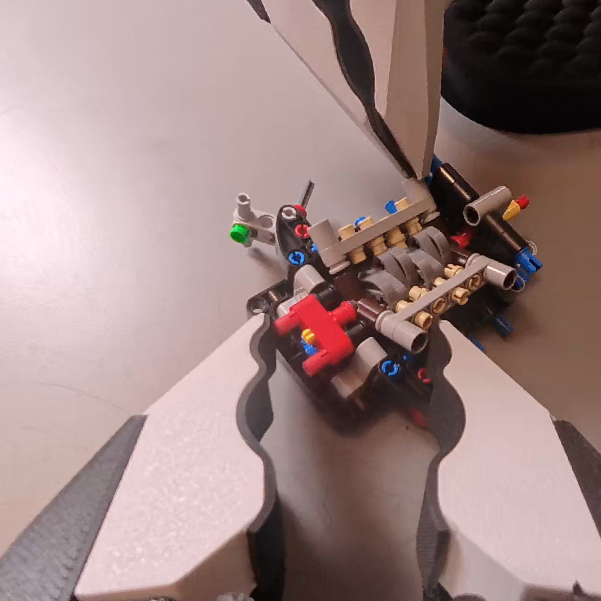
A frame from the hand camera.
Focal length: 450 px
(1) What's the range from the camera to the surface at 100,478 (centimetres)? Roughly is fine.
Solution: 8 cm.
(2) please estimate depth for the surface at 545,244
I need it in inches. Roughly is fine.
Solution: 8 in.
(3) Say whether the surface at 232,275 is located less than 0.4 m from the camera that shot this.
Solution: Yes.
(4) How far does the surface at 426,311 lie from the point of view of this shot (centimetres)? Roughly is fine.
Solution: 14 cm.
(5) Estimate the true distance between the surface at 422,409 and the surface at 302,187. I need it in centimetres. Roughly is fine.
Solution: 11 cm.
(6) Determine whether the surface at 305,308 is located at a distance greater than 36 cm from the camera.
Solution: No.
